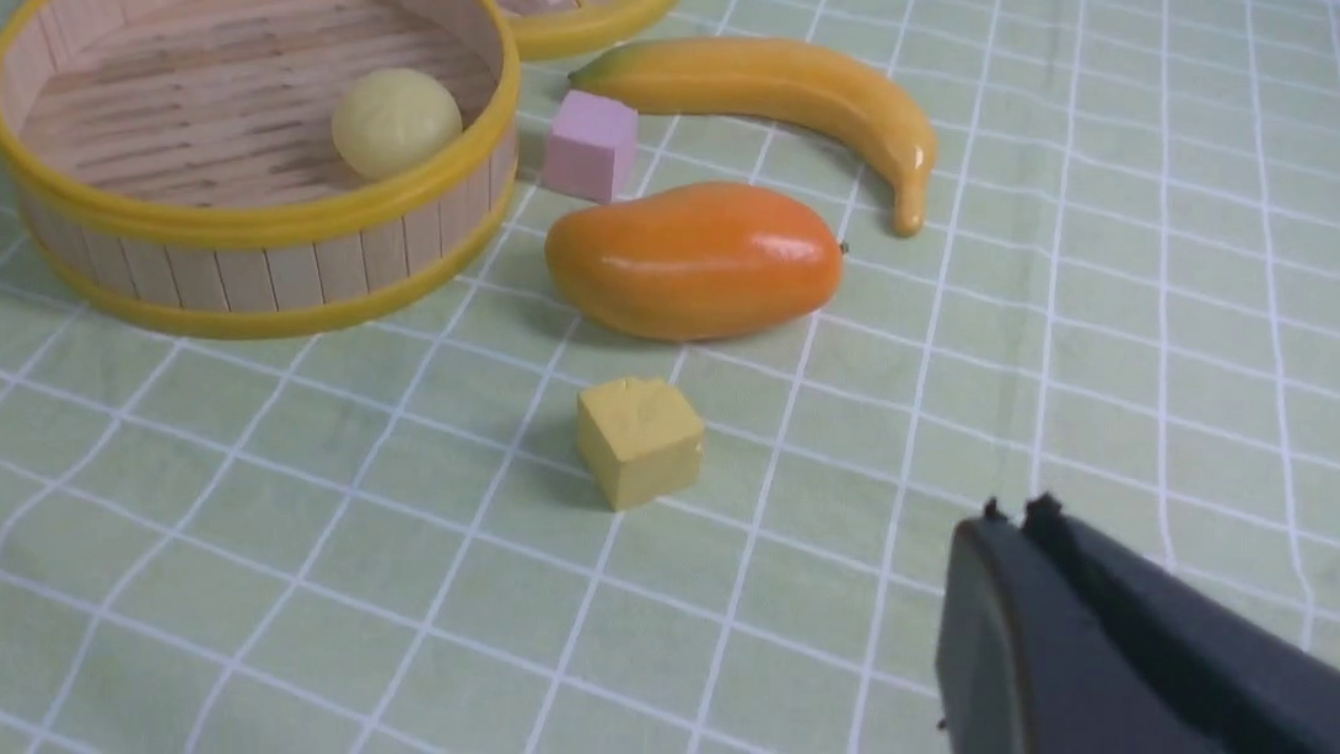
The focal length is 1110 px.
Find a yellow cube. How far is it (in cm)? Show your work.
Pixel: (638, 424)
Edges: (619, 380), (662, 494)
Span in the image = √((662 − 619)² + (494 − 380)²) = 122 px
Actual span ≈ 4.5 cm
Depth = focal length × actual span ÷ span in the image = 1110 × 4.5 ÷ 122 = 40.9 cm
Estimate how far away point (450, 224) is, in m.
0.469
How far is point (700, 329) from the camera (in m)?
0.459
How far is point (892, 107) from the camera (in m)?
0.540
